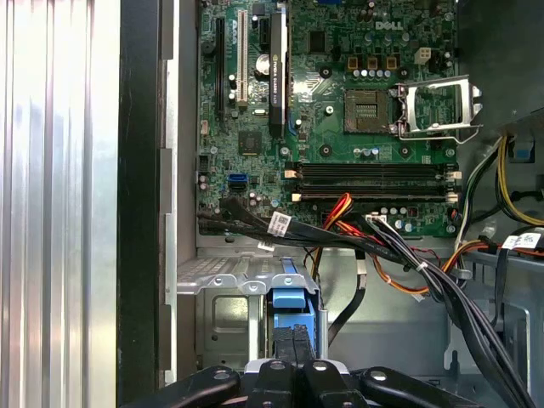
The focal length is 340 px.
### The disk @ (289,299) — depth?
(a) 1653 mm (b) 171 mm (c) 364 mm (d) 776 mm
(b) 171 mm

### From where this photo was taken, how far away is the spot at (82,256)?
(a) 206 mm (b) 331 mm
(b) 331 mm

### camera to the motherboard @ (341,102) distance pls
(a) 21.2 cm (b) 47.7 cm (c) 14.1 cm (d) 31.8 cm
(d) 31.8 cm

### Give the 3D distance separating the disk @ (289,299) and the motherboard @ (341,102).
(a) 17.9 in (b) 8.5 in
(b) 8.5 in

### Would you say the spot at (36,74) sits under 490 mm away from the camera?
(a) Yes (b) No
(a) Yes

